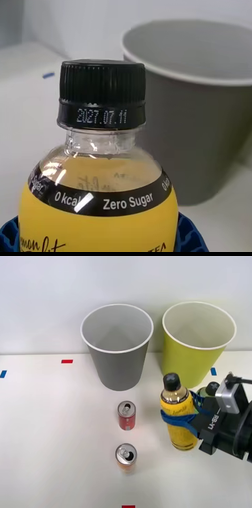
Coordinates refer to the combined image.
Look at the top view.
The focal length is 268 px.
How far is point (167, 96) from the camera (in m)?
0.298
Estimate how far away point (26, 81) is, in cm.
78.1
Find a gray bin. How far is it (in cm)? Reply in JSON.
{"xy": [206, 106], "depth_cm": 28.3}
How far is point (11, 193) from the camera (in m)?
0.453
